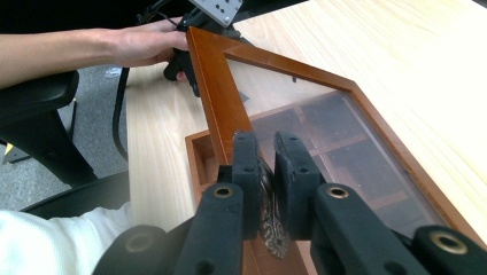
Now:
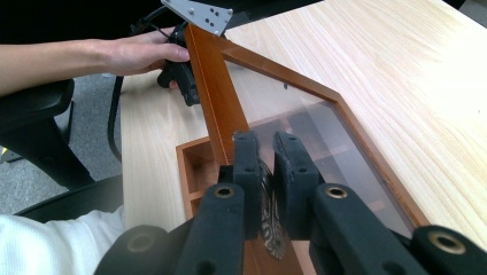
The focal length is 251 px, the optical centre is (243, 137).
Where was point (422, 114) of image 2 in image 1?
[440, 104]
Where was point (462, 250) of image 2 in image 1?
on the gripper
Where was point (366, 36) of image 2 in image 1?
[378, 27]
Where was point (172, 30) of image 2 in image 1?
[180, 19]
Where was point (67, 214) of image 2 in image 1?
[70, 212]
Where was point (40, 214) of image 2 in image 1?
[43, 212]
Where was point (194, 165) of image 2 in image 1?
[204, 157]
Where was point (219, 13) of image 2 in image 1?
[230, 0]
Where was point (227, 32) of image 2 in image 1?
[235, 25]
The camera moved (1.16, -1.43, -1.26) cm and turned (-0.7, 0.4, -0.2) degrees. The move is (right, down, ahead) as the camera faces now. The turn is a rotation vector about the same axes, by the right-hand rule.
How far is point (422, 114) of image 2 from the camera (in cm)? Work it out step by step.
Match in image 1: (440, 104)
Lens distortion: small
Without the rotation = (440, 104) rotated by (0.7, -0.4, 0.2) degrees = (438, 102)
Shift in x = 438 − 422 = 16 px
Pixels from centre = 438 − 243 = 195 px
Depth = (focal length × move right − pixels from centre × move ahead) ÷ shift = (251 × 1.16 − 195 × (-1.26)) ÷ 16 = (291.16 − (-245.7)) ÷ 16 = 536.86 ÷ 16 = 33.6 cm
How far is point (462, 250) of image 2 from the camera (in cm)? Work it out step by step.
Match in image 1: it moves with the camera, so can't triangulate
Depth ≈ 5.2 cm
